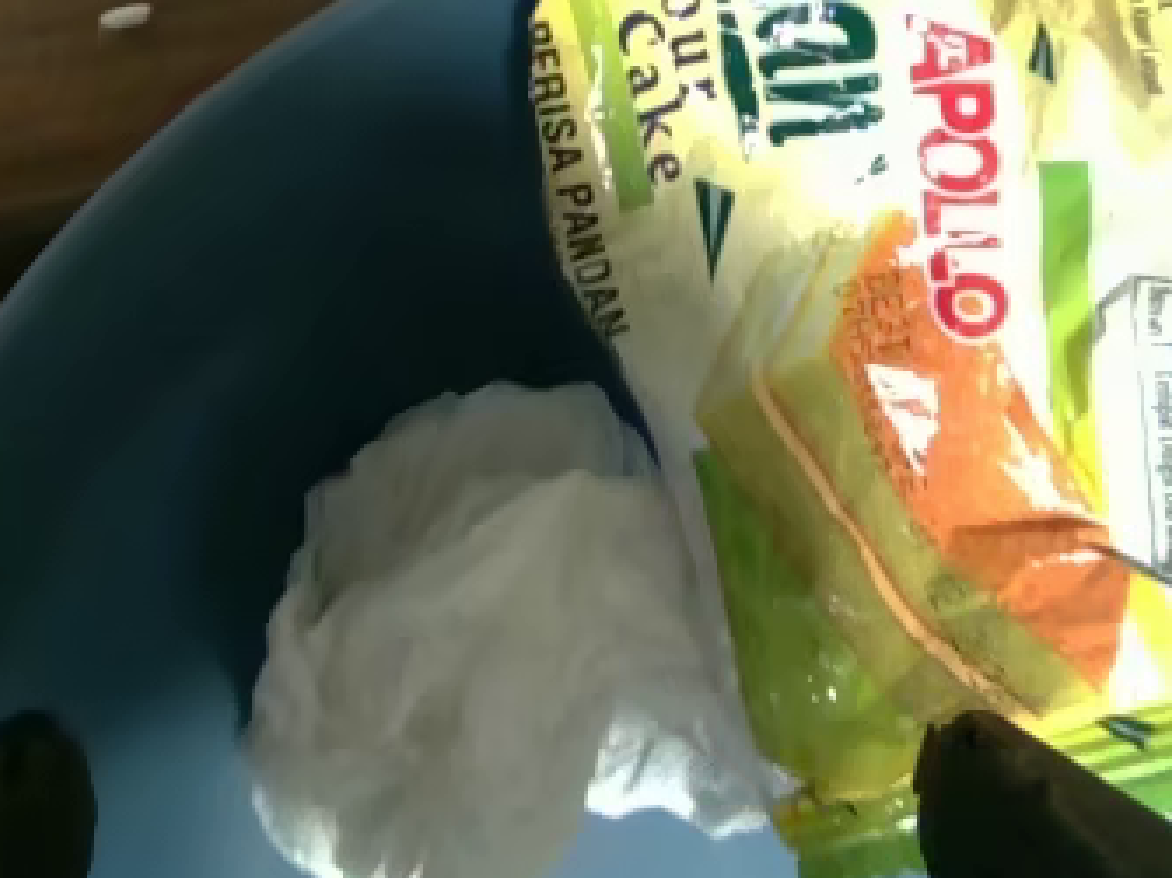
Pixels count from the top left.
Please tell me the depth of the white tissue at (498, 690) as seen from the camera. (in inches)
=> 4.1 inches
I'm curious how wide the white tissue at (498, 690) is. (in inches)
=> 1.8 inches
What depth would a depth sensor at the camera report for the snack wrapper? (in inches)
=> 3.9 inches
Give me the direct distance from the snack wrapper at (879, 75) to the white tissue at (498, 690). (in inches)
=> 2.5 inches
